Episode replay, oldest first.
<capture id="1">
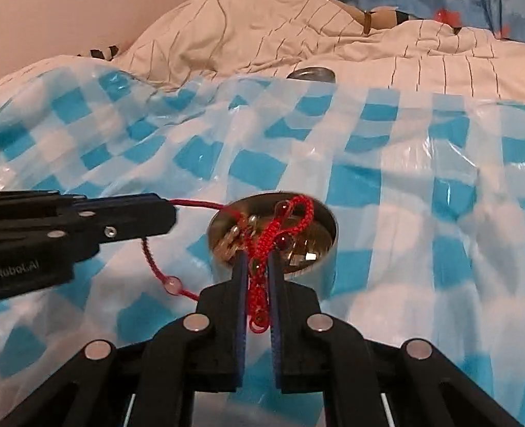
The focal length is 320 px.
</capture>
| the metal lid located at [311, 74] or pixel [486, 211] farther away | the metal lid located at [311, 74] |
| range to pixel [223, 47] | 73.5 cm |
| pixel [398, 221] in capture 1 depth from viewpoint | 27.4 cm |
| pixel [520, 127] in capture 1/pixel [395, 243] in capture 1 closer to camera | pixel [395, 243] in capture 1 |
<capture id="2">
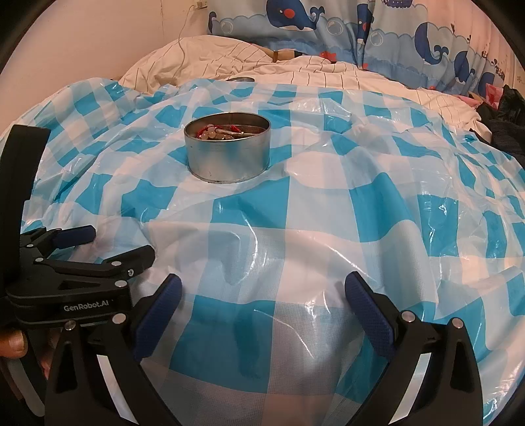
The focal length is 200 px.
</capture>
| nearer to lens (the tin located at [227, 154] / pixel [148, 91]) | the tin located at [227, 154] |
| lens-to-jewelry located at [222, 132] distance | 19.7 cm |
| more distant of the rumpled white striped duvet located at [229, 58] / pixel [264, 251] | the rumpled white striped duvet located at [229, 58] |
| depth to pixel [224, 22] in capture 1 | 73.2 cm |
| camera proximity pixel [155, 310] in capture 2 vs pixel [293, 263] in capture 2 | pixel [155, 310] in capture 2 |
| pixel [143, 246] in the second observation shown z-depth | 14.9 cm |
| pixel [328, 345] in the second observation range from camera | 9.2 cm |
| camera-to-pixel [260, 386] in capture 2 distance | 7.6 cm |
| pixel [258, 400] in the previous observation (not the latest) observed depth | 16.0 cm |
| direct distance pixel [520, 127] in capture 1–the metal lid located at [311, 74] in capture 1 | 42.5 cm |
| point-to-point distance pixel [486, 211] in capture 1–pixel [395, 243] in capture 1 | 9.0 cm |
